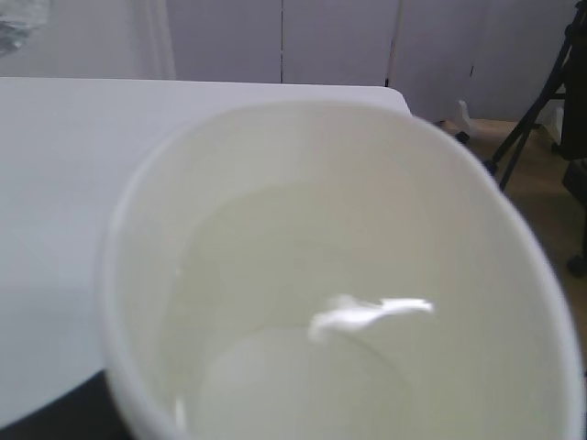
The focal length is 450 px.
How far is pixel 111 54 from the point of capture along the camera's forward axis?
1.11 m

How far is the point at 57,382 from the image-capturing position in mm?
255

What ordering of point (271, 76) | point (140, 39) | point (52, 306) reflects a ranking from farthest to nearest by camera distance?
point (271, 76) > point (140, 39) > point (52, 306)

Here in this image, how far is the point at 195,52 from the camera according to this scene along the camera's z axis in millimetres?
1474

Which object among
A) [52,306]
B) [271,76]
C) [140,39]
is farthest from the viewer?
[271,76]

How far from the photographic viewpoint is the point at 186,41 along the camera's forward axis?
57.13 inches

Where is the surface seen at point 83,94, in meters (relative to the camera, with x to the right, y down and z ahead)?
(-0.260, -0.136, 0.562)

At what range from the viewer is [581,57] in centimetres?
117.9

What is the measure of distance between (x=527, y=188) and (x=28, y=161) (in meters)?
1.59

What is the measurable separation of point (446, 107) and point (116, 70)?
1.19 meters

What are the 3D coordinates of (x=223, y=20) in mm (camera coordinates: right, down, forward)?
(-222, -581, 1430)

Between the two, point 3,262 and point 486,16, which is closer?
point 3,262

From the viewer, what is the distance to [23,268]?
0.33m

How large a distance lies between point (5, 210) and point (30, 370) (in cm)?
17.2

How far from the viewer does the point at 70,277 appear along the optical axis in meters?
0.32

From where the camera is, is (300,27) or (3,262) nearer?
(3,262)

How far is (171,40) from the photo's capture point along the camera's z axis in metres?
1.44

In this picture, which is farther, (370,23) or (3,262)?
(370,23)

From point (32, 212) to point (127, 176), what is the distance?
82mm

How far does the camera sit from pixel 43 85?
22.89 inches

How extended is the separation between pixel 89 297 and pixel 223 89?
0.36 metres

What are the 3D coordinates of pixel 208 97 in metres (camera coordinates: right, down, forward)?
(-0.107, -0.135, 0.570)

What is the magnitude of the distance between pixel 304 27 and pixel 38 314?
1.35m
